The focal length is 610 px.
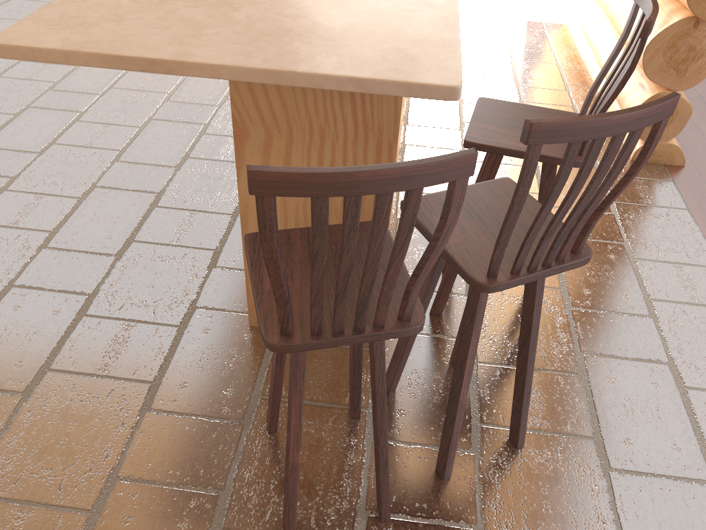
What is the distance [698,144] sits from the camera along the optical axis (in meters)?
4.03

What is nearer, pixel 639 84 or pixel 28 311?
pixel 28 311

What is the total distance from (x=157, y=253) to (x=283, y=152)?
3.81 ft

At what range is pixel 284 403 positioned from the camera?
226 centimetres

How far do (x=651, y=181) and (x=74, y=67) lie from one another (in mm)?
4031

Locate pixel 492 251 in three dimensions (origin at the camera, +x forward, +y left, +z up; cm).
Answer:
(163, -37, 4)

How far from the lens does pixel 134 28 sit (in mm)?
1647

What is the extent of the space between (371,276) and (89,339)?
1.67 meters

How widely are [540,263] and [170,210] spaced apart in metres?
2.15

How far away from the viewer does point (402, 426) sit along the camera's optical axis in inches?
86.9

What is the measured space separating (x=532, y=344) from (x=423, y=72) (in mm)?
895

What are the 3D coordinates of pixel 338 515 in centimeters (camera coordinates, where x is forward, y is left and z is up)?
(194, 5, -79)

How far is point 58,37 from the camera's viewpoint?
157 cm

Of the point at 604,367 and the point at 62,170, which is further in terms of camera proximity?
the point at 62,170

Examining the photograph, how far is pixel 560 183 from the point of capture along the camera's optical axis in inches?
52.0

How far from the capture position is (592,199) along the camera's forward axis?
1.45 m

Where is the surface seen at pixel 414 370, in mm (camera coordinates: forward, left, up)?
(2411, -241, -417)

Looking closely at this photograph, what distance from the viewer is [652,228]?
128 inches

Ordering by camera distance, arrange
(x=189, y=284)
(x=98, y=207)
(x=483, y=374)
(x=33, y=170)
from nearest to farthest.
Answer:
(x=483, y=374) → (x=189, y=284) → (x=98, y=207) → (x=33, y=170)

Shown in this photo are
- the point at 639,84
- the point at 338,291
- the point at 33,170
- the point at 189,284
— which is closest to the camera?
the point at 338,291

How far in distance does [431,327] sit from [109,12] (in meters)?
1.66

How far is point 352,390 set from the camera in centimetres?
207

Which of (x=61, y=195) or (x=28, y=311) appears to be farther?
(x=61, y=195)
